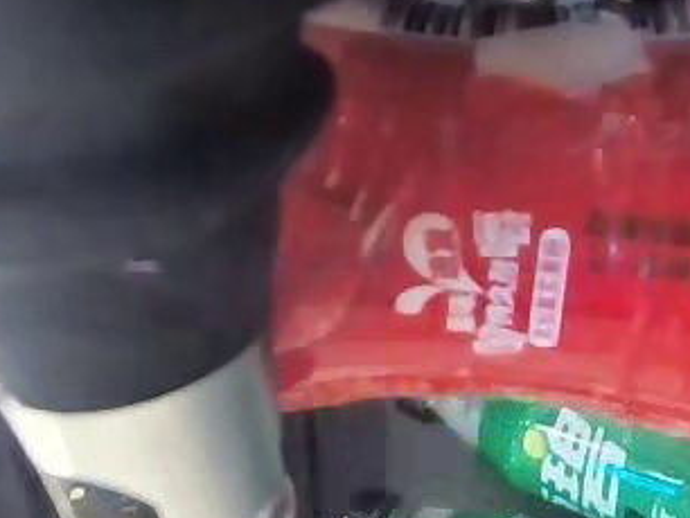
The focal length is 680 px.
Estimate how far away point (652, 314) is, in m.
0.09
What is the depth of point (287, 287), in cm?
7.9
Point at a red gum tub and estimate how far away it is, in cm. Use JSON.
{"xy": [560, 244], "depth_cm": 8.5}
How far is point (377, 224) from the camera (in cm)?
8.1
